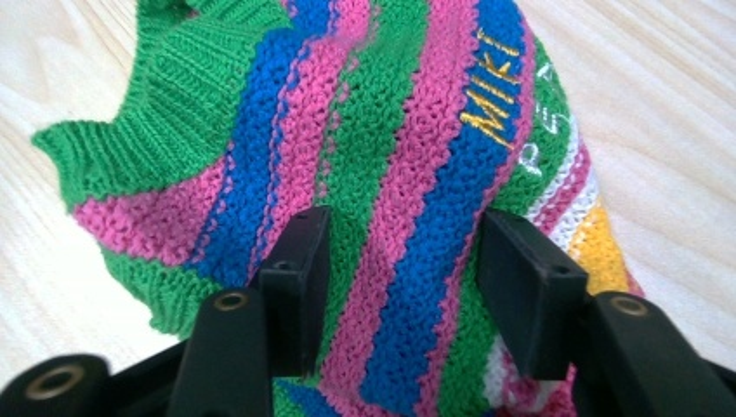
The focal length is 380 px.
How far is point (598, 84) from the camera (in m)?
0.13
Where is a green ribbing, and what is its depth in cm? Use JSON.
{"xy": [169, 287], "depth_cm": 8.6}
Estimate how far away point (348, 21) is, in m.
0.10
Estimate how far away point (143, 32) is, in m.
0.10
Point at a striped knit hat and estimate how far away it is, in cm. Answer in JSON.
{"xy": [377, 108], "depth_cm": 7.9}
